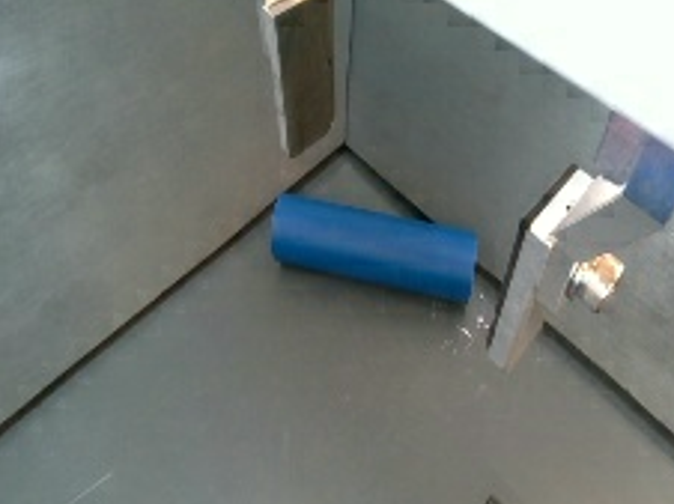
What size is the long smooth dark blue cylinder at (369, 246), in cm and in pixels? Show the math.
True size: about 14.5 cm
Endpoints: (274, 227), (472, 268)
Size in pixels = sqrt((472 - 274)^2 + (268 - 227)^2) = 202 px
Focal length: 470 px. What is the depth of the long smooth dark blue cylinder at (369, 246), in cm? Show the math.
Distance = focal length * true size / size in pixels = 470 * 14.5 / 202 = 33.7 cm
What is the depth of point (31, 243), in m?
0.306
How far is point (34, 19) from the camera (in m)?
0.301
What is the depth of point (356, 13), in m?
0.422
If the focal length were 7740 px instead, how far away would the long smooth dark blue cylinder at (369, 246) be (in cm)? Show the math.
Distance = focal length * true size / size in pixels = 7740 * 14.5 / 202 = 555.6 cm
